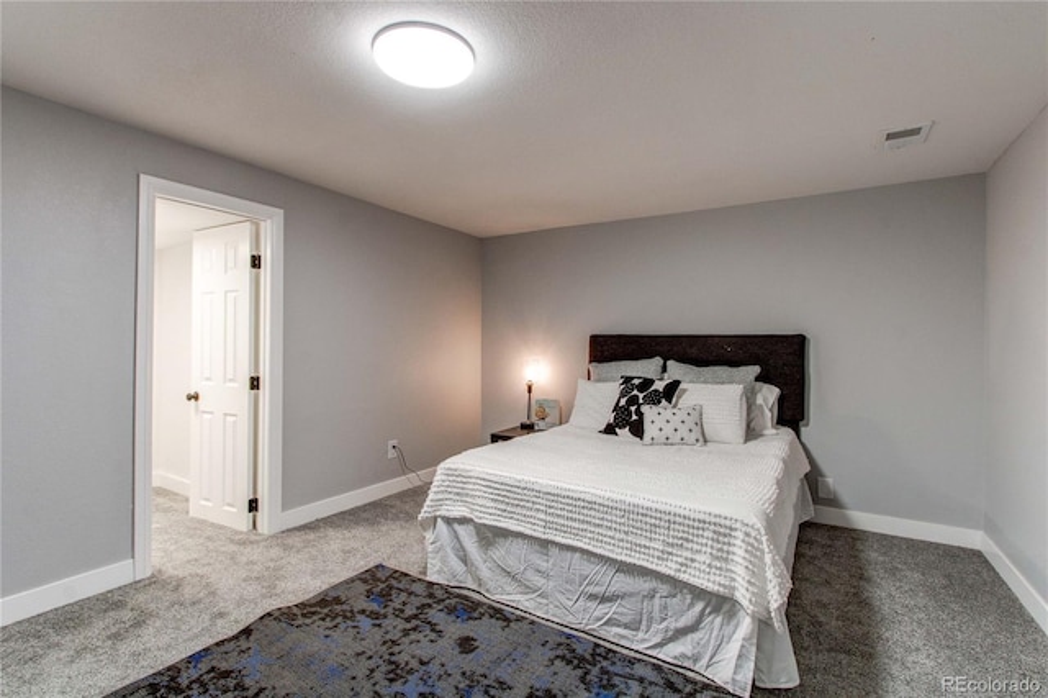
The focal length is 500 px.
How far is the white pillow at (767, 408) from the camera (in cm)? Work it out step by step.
Opposite edges: (764, 382), (759, 436)
Actual size ≈ 36.2 cm
Size in pixels = √((764 - 759)² + (436 - 382)²) = 54 px
Distance from the camera = focal length · actual size / size in pixels = 500 · 36.2 / 54 = 335.2 cm
